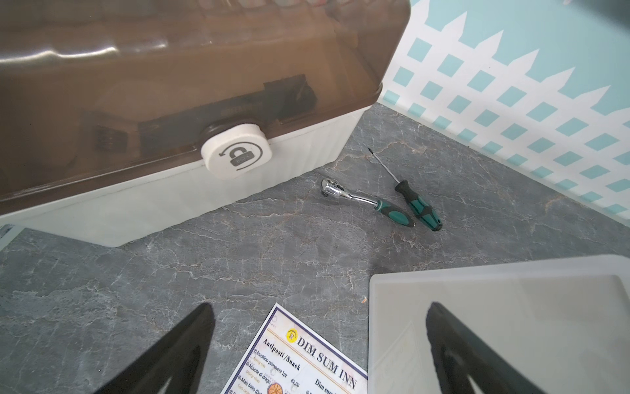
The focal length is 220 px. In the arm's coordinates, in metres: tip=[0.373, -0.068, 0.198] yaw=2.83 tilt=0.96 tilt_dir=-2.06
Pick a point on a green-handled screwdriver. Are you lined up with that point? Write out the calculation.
Green-handled screwdriver: at (423, 209)
Going straight down, the gripper lands at: (279, 311)
Error right in the picture ≈ 0.204 m
Error up in the picture ≈ 0.129 m
Picture right, in the arm's axes = (cos(yaw), sin(yaw)) = (cos(2.83), sin(2.83)) = (-0.952, 0.307)
Picture up, in the arm's axes = (-sin(yaw), cos(yaw)) = (-0.307, -0.952)
Move = error right · picture right + error up · picture up = 0.204 · (-0.952, 0.307) + 0.129 · (-0.307, -0.952) = (-0.234, -0.060) m
Goal = tip + move = (0.373, -0.068) + (-0.234, -0.060) = (0.139, -0.128) m
Length of the move = √((-0.234)² + (-0.060)²) = 0.242 m
Lined up (within 0.02 m)? 0.242 ≥ 0.02, so no
